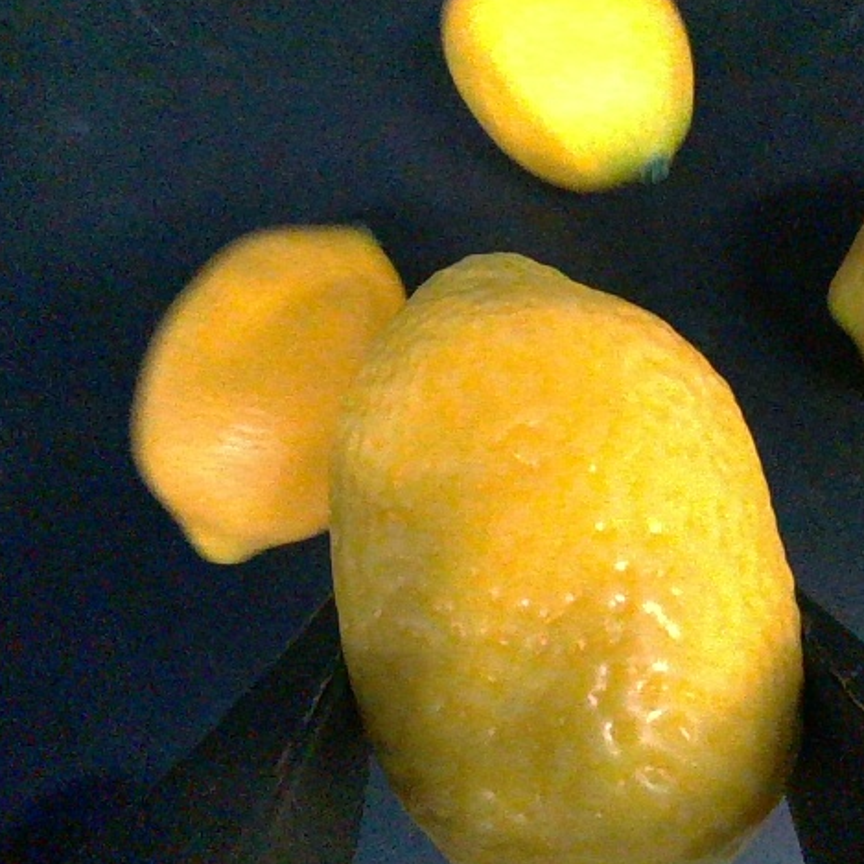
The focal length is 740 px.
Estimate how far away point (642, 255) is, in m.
0.208
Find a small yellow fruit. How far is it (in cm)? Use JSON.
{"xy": [573, 72], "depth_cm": 17.4}
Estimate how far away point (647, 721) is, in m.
0.069
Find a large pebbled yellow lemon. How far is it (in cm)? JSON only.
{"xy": [566, 579], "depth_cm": 7.1}
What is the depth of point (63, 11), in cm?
26.2
